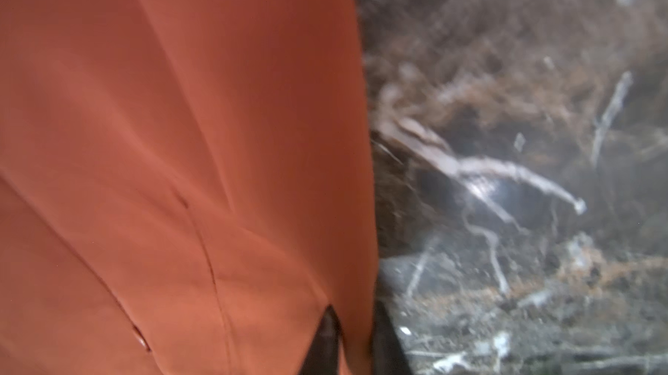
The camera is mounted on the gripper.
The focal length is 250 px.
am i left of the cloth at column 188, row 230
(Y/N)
N.
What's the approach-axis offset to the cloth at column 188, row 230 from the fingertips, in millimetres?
25 millimetres from the fingertips.
